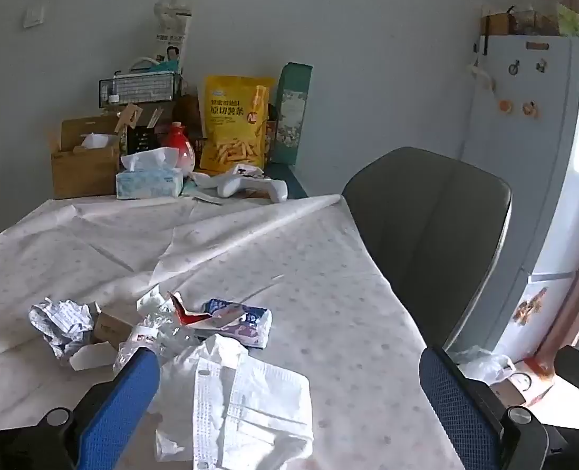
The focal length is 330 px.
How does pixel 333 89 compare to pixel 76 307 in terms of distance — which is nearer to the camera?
pixel 76 307

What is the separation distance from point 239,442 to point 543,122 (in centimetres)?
119.5

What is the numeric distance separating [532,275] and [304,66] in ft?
3.436

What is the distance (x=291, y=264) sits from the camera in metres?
0.468

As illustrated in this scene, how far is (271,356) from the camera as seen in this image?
0.298 metres

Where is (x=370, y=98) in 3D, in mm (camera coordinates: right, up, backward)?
(299, 511, -1109)

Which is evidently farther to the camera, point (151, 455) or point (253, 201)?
point (253, 201)

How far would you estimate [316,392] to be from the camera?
263 millimetres

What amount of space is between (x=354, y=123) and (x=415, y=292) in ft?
2.234

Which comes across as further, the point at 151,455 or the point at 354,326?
the point at 354,326

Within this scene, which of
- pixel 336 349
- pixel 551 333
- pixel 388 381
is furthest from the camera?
pixel 551 333

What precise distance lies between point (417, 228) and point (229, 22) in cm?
89.5

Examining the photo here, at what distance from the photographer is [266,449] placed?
0.612 ft

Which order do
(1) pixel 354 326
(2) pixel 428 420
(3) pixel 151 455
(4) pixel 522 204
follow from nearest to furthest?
(3) pixel 151 455, (2) pixel 428 420, (1) pixel 354 326, (4) pixel 522 204

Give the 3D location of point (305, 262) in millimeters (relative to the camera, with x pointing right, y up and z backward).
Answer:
(23, -40, -480)

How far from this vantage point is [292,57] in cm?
101.4

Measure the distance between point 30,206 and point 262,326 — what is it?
1267mm

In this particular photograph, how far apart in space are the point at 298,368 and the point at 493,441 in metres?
0.250

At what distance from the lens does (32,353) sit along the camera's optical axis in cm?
23.6

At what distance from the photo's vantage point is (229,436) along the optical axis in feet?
0.581

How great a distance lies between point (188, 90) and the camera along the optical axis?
992mm

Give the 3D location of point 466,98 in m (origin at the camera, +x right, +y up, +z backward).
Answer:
(0.734, 0.583, -1.126)

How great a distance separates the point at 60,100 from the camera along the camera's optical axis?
35.69 inches
